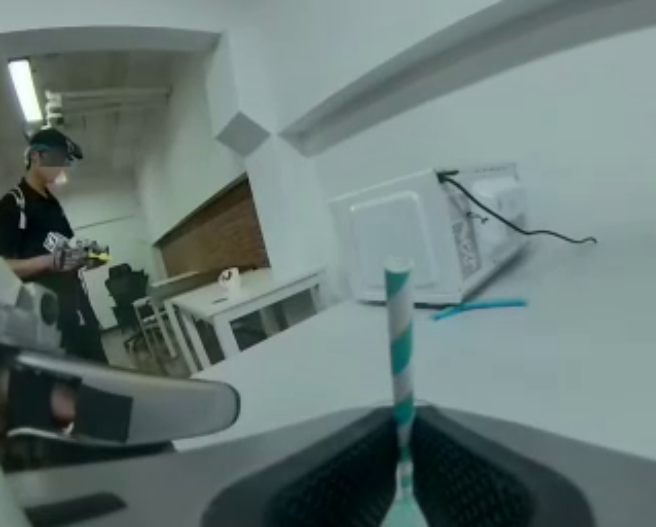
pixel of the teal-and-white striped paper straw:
x=397, y=340
